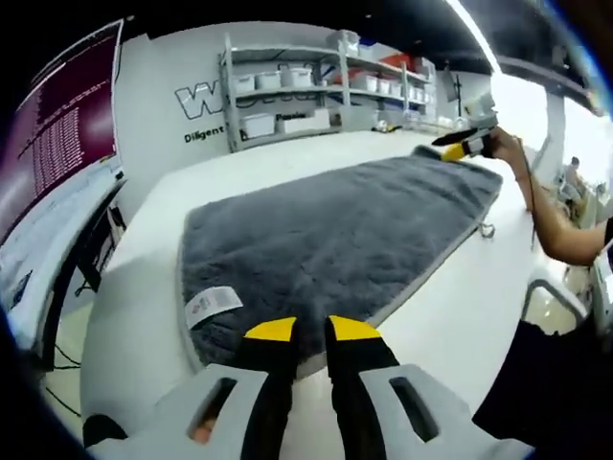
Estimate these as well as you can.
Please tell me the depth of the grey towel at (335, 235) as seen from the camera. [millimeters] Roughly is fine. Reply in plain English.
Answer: 232 mm.
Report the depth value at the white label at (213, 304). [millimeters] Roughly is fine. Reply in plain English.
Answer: The white label at (213, 304) sits about 153 mm away.
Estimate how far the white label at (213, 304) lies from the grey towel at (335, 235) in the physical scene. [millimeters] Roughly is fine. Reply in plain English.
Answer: It's about 149 mm.
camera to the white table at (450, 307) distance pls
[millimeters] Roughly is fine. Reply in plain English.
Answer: 131 mm, roughly.
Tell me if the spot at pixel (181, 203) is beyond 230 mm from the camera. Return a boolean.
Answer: true
